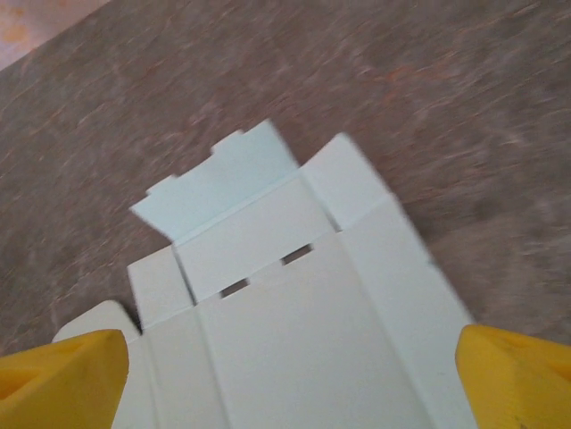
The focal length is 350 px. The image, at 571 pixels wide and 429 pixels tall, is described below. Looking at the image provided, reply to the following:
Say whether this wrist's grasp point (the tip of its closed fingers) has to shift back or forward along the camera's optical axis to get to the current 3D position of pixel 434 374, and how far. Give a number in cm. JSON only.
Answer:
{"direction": "forward", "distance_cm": 7.2}

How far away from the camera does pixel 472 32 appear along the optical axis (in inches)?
8.49

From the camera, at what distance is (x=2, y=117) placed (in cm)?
38.3

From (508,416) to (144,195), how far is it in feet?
0.845

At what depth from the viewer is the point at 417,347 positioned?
171mm

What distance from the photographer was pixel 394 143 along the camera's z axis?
210 mm

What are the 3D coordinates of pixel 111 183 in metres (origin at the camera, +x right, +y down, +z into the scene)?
(-0.147, -0.023, 0.286)

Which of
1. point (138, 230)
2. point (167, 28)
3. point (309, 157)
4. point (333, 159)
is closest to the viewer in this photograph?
point (333, 159)

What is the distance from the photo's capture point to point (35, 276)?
0.283 meters

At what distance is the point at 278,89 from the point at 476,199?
6.03 inches

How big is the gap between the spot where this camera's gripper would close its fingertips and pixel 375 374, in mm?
102

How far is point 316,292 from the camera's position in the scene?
0.648ft

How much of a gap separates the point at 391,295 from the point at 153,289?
6.18 inches

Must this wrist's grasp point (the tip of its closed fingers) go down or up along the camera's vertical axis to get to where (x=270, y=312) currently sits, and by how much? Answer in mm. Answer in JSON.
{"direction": "down", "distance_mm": 23}

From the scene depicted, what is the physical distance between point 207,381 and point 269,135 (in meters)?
0.147

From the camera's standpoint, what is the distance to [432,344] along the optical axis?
169mm

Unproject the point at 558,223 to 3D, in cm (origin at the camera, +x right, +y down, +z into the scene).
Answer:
(13.0, 0.6, 16.7)

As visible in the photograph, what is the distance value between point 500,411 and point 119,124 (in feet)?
1.071

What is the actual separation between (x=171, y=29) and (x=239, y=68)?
0.341ft

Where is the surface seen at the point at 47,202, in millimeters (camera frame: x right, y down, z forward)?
(-215, -8, 308)

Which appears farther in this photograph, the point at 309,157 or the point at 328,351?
the point at 309,157

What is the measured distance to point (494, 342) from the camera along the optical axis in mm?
79

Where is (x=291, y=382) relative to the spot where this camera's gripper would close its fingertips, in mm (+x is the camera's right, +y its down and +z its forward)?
(1, 56, 93)

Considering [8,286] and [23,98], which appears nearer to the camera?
[8,286]

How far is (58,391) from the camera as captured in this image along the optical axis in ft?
0.224

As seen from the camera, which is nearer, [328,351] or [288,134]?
[328,351]

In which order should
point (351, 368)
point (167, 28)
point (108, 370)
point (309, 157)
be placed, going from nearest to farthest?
point (108, 370) < point (351, 368) < point (309, 157) < point (167, 28)
